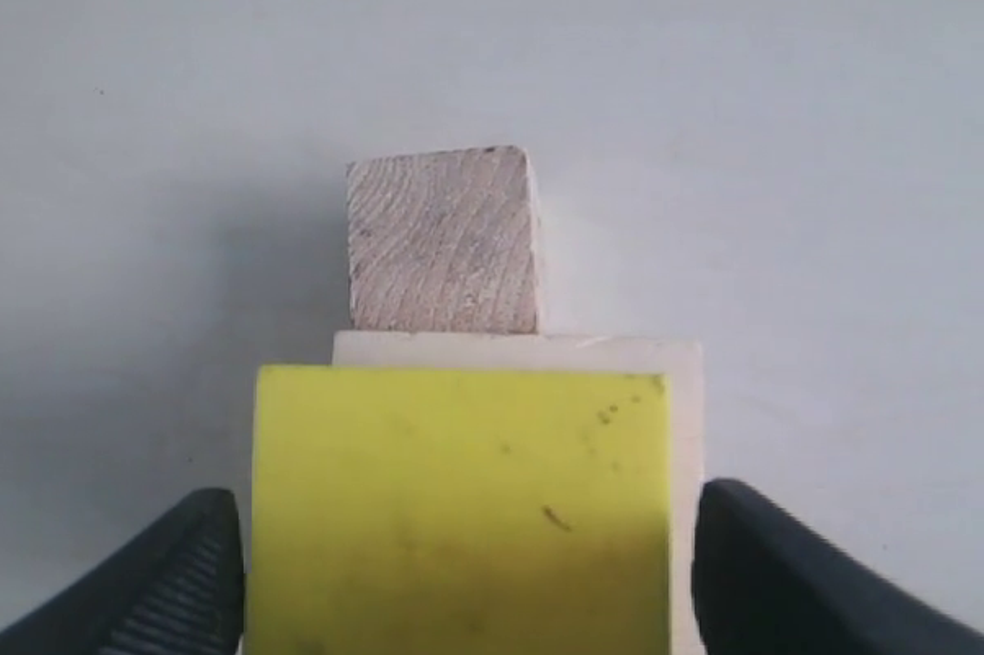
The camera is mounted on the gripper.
to point at the pale wooden block at (440, 221) how must the gripper move in left right and up down
In millimeters, please. Positive means right and up.
=> -5, +24
Compute the distance along the gripper's forward axis from the finger tips to the pale wooden block at (440, 221). In millimeters, please.
=> 108
